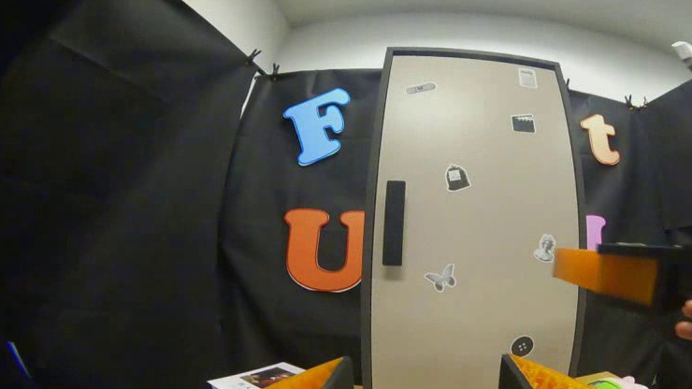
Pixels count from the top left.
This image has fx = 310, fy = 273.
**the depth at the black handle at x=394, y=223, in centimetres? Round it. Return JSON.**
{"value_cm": 47}

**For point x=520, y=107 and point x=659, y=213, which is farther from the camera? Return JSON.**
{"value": "point x=659, y=213"}

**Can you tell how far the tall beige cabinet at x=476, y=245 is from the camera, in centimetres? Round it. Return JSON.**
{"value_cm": 44}

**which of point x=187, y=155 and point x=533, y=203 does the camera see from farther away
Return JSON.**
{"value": "point x=187, y=155"}

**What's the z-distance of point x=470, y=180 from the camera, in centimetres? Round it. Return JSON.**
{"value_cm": 47}

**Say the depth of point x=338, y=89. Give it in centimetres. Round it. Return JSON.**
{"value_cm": 119}

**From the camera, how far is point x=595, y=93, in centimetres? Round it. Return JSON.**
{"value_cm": 101}

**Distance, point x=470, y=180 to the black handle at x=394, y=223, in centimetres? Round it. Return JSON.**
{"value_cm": 15}

